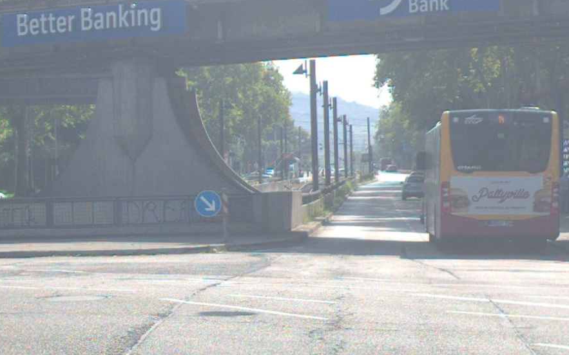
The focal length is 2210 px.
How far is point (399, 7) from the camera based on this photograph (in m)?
53.5

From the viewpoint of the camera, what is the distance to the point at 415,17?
180ft

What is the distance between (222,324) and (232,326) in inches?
9.3

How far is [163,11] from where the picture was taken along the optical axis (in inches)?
2286

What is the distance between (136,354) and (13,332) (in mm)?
2092

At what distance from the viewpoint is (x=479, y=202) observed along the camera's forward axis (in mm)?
46120

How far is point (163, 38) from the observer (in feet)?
197

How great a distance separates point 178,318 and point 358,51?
45048 millimetres

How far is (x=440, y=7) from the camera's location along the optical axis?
5263 cm

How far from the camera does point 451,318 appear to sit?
68.5 feet

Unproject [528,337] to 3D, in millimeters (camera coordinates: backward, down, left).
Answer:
(-18667, 1347, -2061)

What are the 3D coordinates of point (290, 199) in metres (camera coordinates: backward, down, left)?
(-57.15, 0.56, -0.15)

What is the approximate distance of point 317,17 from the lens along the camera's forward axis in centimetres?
5673

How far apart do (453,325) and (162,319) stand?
266 centimetres

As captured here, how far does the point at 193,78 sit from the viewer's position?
69095mm

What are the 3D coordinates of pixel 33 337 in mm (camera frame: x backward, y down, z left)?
(-18247, 1324, 2077)
